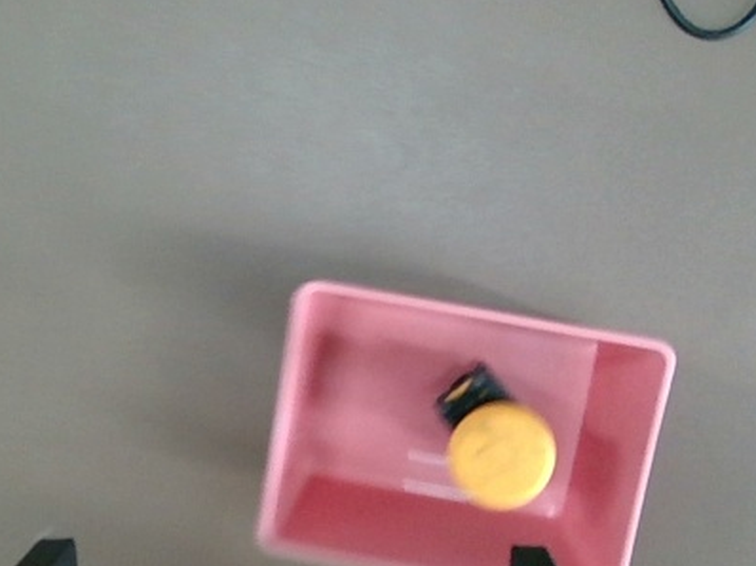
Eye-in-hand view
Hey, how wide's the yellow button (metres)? 0.039 m
